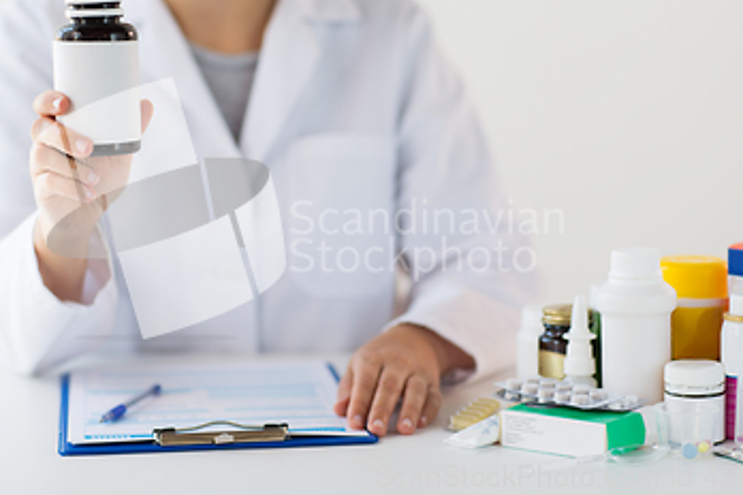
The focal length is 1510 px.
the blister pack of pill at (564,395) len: 103 mm
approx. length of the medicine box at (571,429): 99 mm
